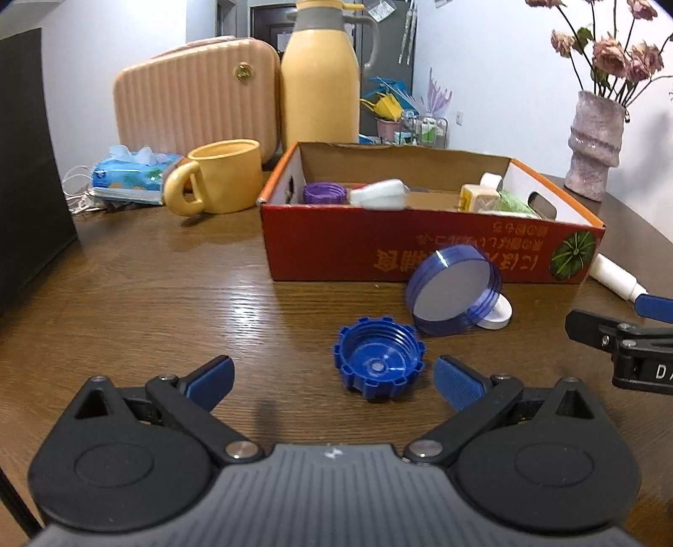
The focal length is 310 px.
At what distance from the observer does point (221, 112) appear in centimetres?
44.1

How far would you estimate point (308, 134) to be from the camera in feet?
1.59

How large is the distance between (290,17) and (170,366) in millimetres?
542

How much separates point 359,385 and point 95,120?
3414mm

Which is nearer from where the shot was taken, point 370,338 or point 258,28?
point 370,338

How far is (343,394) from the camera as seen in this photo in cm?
17.8

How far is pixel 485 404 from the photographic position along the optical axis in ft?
0.25

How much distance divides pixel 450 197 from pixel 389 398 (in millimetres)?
344

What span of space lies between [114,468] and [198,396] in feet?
0.19

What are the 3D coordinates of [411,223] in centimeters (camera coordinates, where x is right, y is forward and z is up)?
(5.6, 22.5, 4.2)

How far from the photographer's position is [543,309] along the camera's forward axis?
0.775ft

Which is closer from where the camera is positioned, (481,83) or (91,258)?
(91,258)

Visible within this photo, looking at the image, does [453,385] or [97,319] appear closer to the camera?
[453,385]

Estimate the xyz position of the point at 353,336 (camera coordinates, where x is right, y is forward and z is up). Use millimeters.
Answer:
(12, 194, -35)

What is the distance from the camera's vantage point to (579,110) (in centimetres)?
45.4

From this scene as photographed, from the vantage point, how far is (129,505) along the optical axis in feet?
0.12

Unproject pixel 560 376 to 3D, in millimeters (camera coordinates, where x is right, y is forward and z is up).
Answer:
(163, 178, -70)

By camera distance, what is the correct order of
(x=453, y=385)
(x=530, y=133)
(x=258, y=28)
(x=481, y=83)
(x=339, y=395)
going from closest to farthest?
(x=453, y=385) → (x=339, y=395) → (x=530, y=133) → (x=481, y=83) → (x=258, y=28)

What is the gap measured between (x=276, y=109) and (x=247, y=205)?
0.21m

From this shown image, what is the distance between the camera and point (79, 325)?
0.696 feet

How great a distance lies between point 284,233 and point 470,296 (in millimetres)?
143

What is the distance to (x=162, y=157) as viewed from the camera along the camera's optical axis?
0.41m

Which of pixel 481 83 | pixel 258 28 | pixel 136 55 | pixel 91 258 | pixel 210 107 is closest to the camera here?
pixel 91 258
